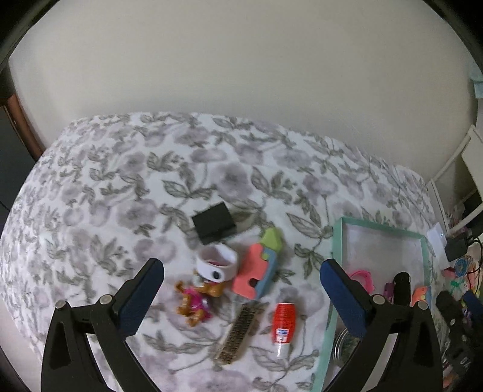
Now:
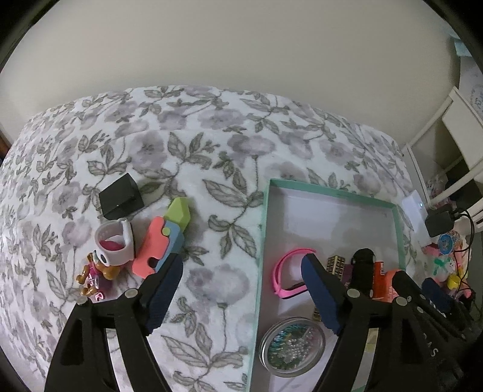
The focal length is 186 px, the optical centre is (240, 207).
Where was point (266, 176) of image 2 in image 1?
[333, 213]
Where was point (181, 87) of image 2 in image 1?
[250, 121]
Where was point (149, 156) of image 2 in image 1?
[235, 187]
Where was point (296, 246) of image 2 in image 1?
[357, 268]
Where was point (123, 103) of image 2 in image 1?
[192, 127]
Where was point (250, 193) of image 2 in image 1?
[323, 227]
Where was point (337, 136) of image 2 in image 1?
[379, 178]
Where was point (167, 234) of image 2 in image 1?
[266, 259]
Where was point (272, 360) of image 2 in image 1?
[343, 356]
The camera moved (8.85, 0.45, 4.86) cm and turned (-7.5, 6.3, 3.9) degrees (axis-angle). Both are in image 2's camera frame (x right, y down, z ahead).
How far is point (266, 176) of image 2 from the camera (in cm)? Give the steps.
In image 1: (333, 213)
Lens distortion: too large to triangulate
Estimated depth ≈ 25.1 cm
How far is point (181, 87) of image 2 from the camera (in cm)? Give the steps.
In image 1: (250, 121)
Lens distortion: too large to triangulate
Estimated depth ≈ 31.7 cm
